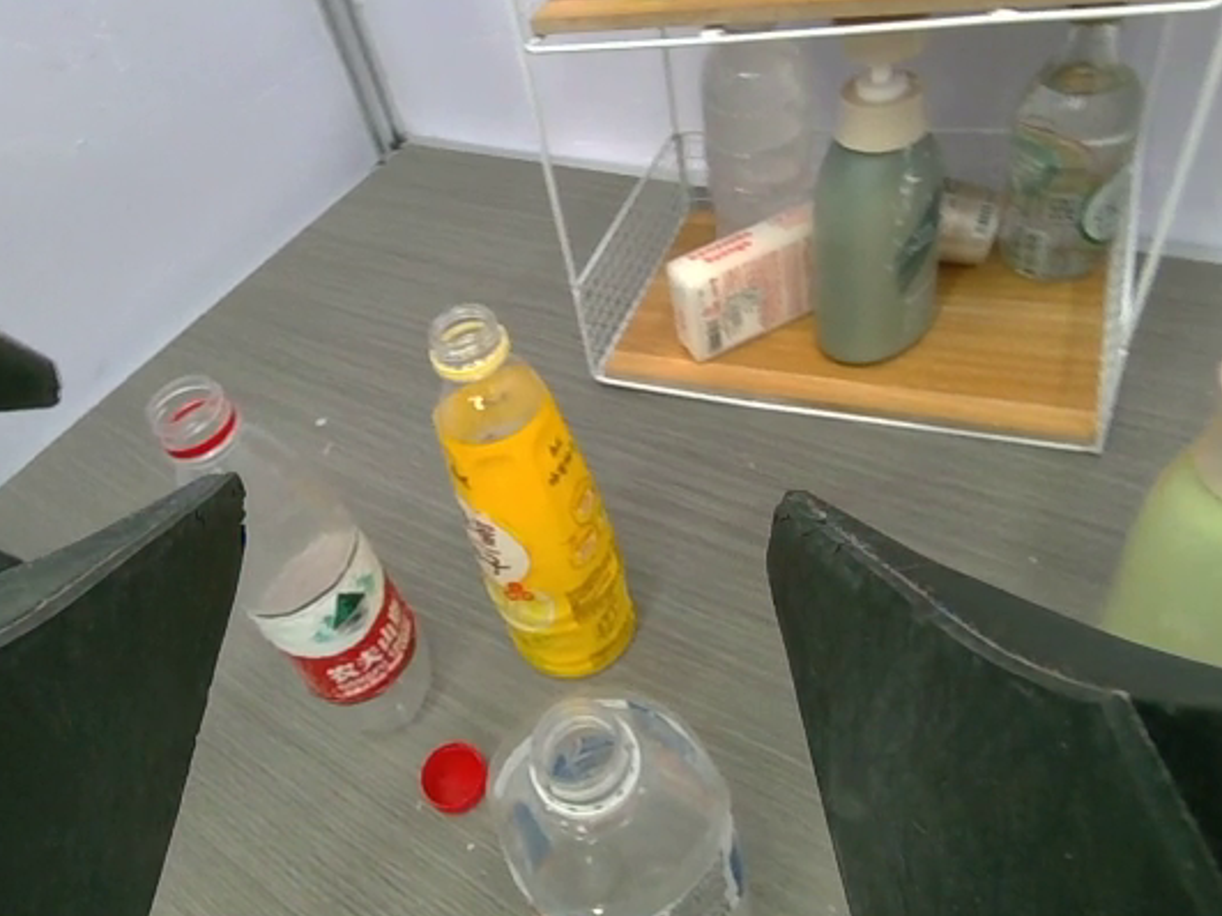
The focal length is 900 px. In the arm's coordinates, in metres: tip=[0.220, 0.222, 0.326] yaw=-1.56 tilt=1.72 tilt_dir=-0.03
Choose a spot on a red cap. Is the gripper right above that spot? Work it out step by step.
Red cap: pixel (456, 779)
Where the gripper would land: (650, 861)
Offset right in the picture: about -0.108 m
Offset up in the picture: about 0.106 m
Picture right, in the arm's axes = (cos(yaw), sin(yaw)) = (cos(-1.56), sin(-1.56)) = (0.011, -1.000)
Picture up, in the arm's axes = (-sin(yaw), cos(yaw)) = (1.000, 0.011)
Move = offset right * picture right + offset up * picture up = -0.108 * (0.011, -1.000) + 0.106 * (1.000, 0.011) = (0.105, 0.109) m
Target = tip + move = (0.220, 0.222) + (0.105, 0.109) = (0.325, 0.331) m
Distance to move = sqrt(0.105^2 + 0.109^2) = 0.151 m
Lined up (within 0.02 m)? 0.151 >= 0.02, so no
